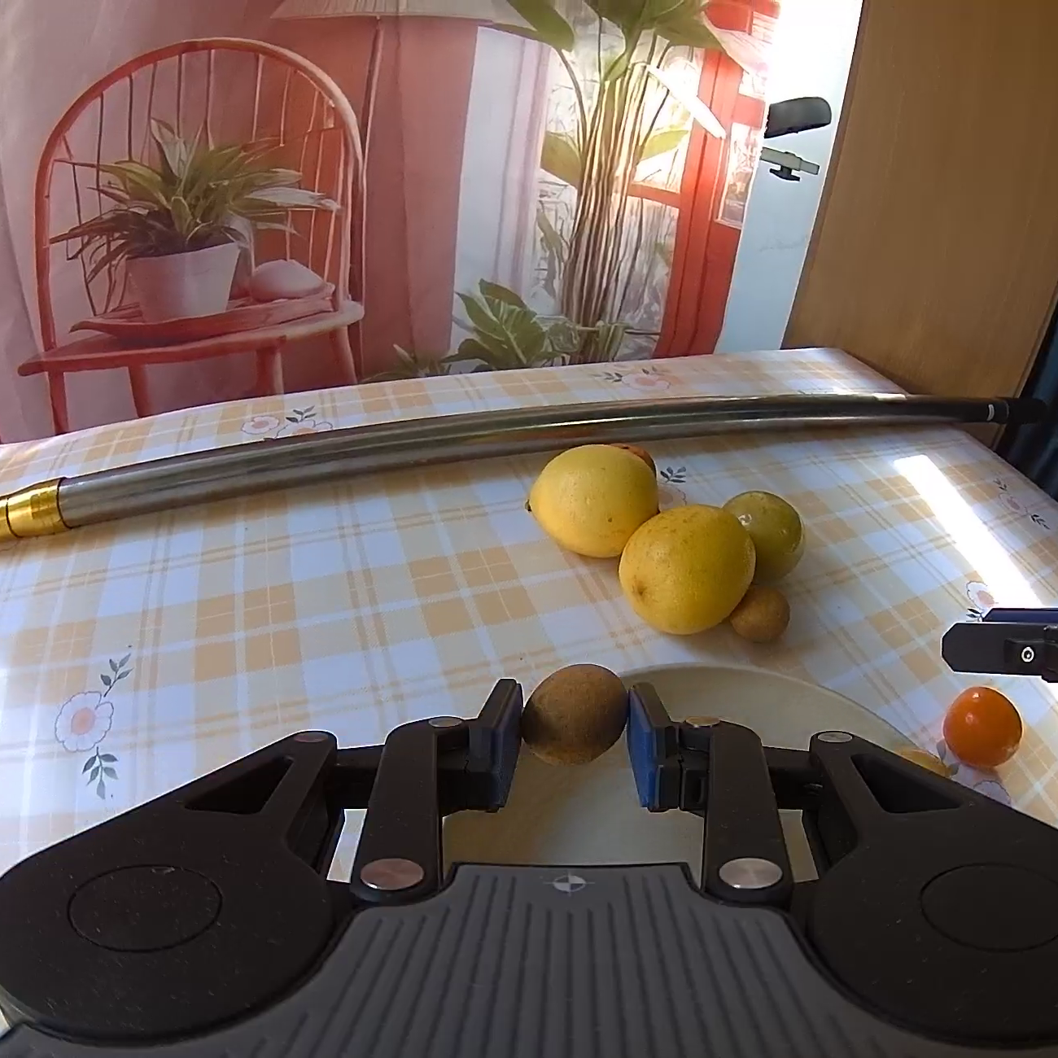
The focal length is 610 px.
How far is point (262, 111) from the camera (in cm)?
44.4
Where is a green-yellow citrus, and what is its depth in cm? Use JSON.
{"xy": [767, 534], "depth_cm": 27.8}
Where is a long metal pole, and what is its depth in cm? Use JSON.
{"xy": [452, 456], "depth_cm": 33.4}
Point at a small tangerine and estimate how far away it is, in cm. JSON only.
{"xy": [983, 727], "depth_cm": 20.3}
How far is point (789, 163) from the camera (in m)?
0.804
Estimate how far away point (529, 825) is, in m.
0.178
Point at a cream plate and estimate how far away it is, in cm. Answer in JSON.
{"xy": [713, 692], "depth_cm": 21.0}
